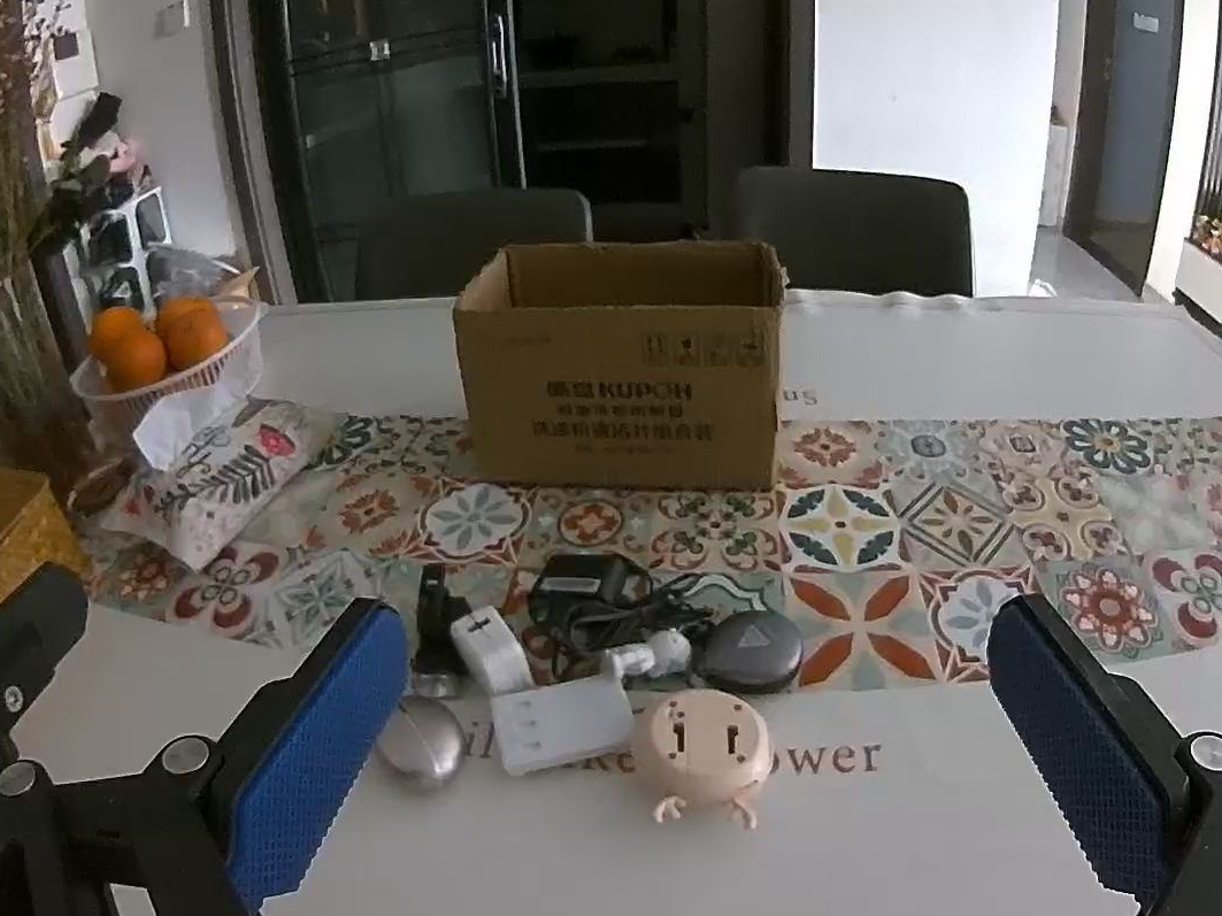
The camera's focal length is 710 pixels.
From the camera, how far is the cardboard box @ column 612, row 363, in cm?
49.0 cm.
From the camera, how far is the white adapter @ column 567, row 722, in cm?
34.8 cm.
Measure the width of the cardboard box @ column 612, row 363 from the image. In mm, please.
228 mm.
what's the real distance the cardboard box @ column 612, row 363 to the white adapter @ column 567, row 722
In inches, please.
9.6 in.
